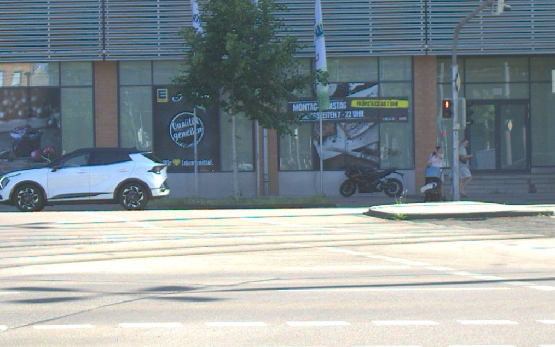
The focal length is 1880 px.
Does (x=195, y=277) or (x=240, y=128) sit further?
(x=240, y=128)

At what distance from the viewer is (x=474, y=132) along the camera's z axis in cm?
5476

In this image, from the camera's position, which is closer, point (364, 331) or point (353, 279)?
point (364, 331)

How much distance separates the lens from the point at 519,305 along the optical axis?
56.0 feet

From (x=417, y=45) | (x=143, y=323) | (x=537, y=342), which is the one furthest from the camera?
(x=417, y=45)

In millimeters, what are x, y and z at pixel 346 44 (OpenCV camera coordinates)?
(2290, -4265, 62535)

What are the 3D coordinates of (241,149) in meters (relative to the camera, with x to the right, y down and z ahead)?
(-1.20, -0.80, 63.06)

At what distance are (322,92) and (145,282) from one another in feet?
144

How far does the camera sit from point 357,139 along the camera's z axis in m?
63.2

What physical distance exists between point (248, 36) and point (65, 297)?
35.9m

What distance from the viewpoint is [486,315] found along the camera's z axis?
1608 cm

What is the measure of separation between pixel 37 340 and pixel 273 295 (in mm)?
4281

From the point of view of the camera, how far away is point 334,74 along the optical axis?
180ft

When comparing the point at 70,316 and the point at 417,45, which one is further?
the point at 417,45

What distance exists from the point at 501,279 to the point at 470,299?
211cm

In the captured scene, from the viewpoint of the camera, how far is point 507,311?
1644cm

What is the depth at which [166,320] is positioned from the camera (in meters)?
15.4

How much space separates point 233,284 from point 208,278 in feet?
2.69

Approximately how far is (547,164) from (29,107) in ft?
58.9

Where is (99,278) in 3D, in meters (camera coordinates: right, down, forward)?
(-1.88, 1.11, 19.72)

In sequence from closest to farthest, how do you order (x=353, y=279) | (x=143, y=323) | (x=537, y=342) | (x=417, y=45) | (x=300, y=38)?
(x=537, y=342) → (x=143, y=323) → (x=353, y=279) → (x=300, y=38) → (x=417, y=45)

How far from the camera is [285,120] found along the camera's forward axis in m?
54.8

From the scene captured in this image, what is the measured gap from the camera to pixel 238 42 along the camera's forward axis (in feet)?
177
